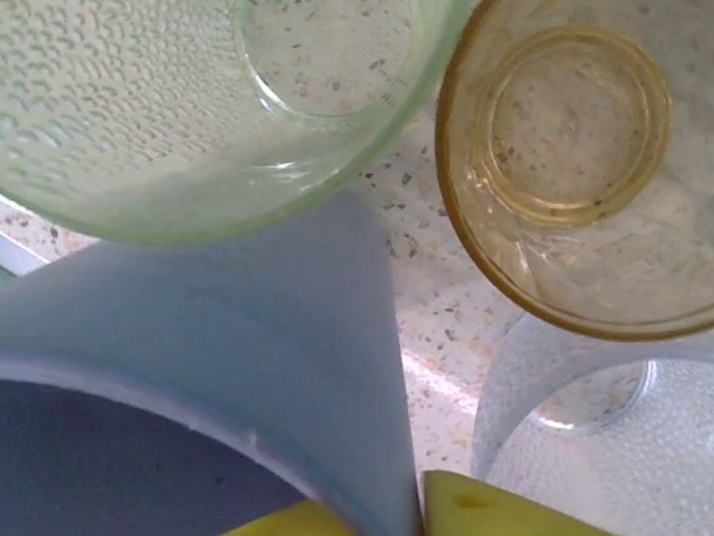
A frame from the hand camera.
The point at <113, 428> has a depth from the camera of 122 millimetres.
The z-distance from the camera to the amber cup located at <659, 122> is 166 millimetres.
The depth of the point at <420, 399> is 200 millimetres.
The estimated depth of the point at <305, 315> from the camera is 85 millimetres.
